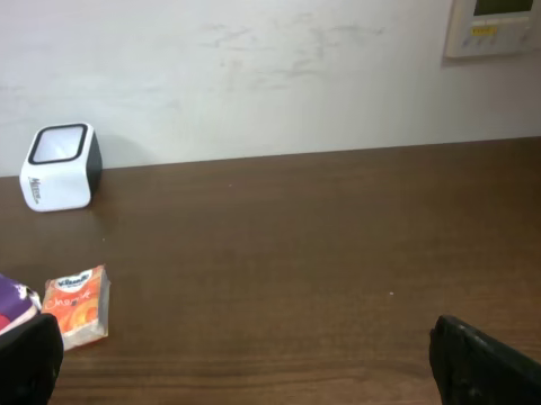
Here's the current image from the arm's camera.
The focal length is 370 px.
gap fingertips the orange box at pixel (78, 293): 0.277 metres
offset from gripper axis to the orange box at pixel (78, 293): left: 0.147 metres and down: 0.139 metres
